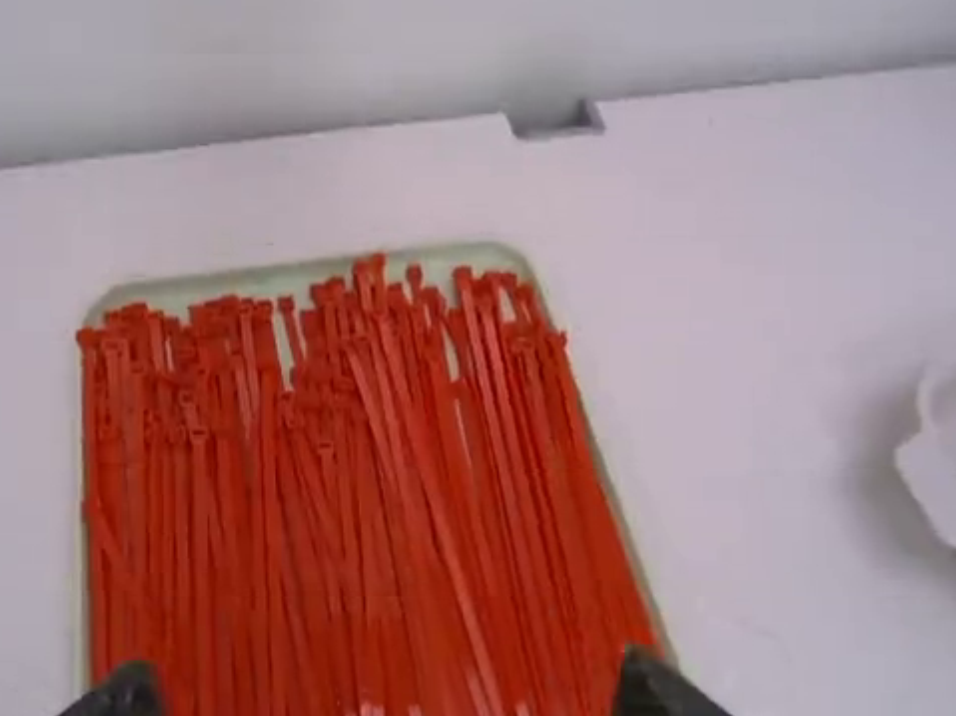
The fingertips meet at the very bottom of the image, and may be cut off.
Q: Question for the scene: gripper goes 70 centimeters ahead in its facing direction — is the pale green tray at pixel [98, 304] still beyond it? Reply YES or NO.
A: NO
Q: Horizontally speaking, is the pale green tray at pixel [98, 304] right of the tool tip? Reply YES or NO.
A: NO
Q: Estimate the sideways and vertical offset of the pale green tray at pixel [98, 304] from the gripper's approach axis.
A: left by 16.4 centimeters, then down by 6.7 centimeters
